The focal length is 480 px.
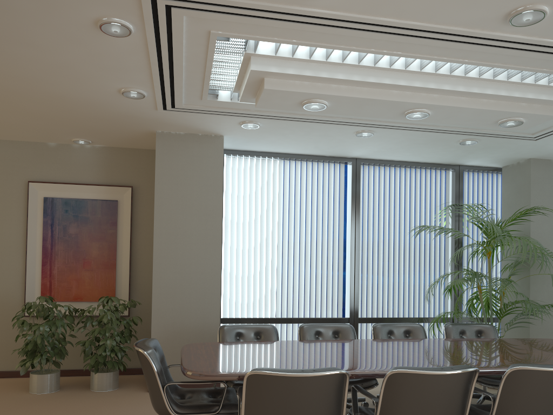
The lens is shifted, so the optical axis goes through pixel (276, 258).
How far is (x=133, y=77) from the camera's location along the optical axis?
402cm

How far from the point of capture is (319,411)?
2.88 m

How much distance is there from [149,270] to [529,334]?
17.2ft

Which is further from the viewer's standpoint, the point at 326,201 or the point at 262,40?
the point at 326,201

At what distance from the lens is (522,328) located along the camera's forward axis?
6.65 metres

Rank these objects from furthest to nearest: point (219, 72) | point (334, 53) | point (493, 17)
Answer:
point (219, 72) → point (334, 53) → point (493, 17)

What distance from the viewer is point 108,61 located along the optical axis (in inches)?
146

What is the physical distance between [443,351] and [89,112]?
420 cm

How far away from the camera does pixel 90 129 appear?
5.57 metres

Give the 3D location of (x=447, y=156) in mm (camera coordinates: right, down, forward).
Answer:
(2366, -1400, 6591)

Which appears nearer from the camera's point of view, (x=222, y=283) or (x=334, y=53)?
(x=334, y=53)

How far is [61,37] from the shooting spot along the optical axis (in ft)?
10.9

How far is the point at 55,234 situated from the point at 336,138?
3.79 m

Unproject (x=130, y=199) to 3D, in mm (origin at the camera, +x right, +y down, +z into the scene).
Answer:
(-1940, -780, 6349)

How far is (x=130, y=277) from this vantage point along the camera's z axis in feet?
21.0

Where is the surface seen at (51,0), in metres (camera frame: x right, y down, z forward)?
(-1.36, -1.55, 2.86)

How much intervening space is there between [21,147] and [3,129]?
53 cm

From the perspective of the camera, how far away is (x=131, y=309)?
6.38m

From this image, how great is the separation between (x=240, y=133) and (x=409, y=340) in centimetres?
301

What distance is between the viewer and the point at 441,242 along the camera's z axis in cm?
711

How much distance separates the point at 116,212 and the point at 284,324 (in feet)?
8.97

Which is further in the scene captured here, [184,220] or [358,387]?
[184,220]

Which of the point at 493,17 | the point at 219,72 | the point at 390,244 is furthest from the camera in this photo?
the point at 390,244
